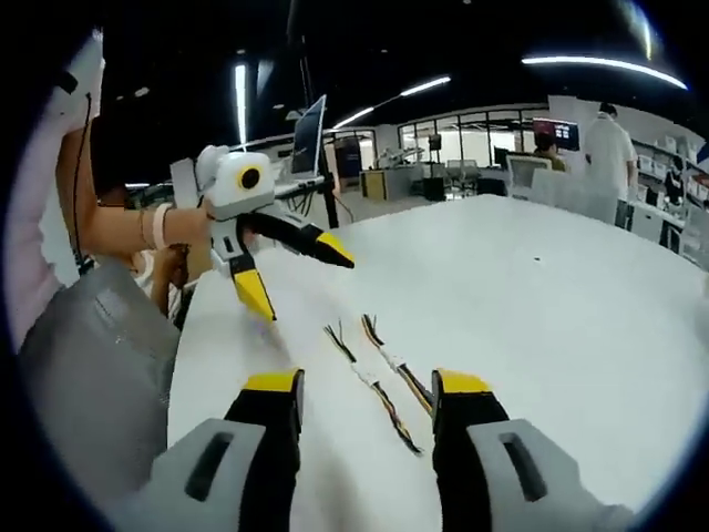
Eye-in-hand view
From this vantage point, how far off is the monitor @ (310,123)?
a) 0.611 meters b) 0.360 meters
a)
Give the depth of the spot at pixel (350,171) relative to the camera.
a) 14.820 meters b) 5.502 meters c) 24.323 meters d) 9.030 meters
b)
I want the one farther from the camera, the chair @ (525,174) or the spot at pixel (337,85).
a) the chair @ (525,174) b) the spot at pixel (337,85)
b)
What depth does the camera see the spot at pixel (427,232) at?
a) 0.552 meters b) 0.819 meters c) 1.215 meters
a)
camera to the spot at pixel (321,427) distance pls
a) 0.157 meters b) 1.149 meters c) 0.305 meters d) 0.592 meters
a)
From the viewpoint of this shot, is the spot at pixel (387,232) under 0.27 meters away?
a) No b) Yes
a)
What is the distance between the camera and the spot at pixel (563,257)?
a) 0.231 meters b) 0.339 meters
b)
